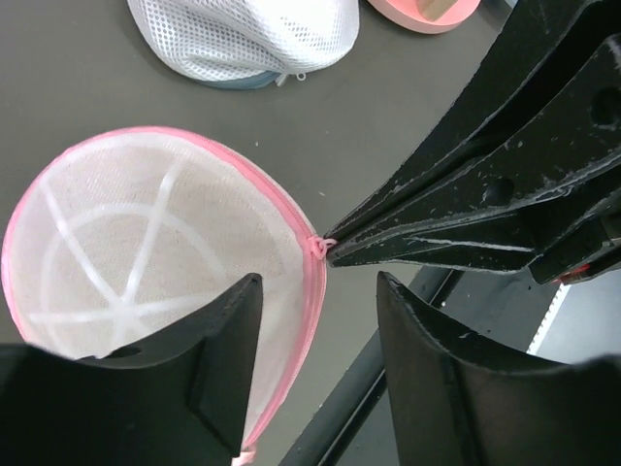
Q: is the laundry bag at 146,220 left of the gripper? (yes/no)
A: Yes
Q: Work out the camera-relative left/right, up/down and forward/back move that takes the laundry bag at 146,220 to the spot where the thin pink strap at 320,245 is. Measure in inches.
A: Right: 3.0 inches / down: 0.4 inches / back: 0.3 inches
